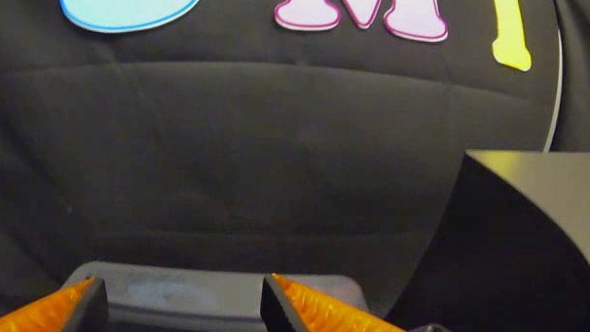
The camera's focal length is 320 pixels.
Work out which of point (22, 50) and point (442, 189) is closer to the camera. point (22, 50)
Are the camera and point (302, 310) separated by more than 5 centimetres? yep
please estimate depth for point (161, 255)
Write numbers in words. sixty-six centimetres
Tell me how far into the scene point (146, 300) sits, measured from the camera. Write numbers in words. thirty centimetres
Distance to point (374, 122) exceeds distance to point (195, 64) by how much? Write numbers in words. ten centimetres
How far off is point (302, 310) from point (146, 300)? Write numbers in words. twenty-seven centimetres
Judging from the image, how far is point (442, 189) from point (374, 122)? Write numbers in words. twenty-seven centimetres
